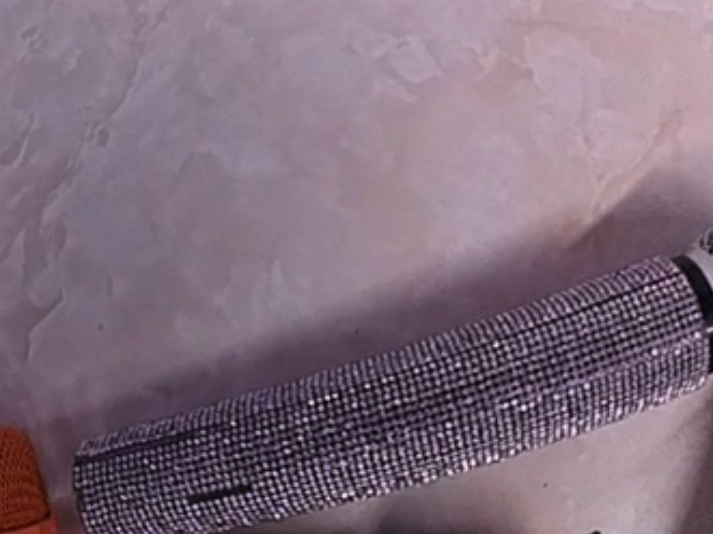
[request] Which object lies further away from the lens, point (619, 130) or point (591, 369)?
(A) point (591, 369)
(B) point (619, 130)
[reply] B
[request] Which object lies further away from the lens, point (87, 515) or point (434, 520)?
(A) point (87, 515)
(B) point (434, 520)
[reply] B
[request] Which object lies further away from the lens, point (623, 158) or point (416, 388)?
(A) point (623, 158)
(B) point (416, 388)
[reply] A
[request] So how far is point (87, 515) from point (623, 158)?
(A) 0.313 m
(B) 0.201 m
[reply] B
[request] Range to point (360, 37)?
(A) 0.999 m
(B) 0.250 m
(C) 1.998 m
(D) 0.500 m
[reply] B
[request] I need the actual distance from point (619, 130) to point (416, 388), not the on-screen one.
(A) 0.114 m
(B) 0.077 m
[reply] A
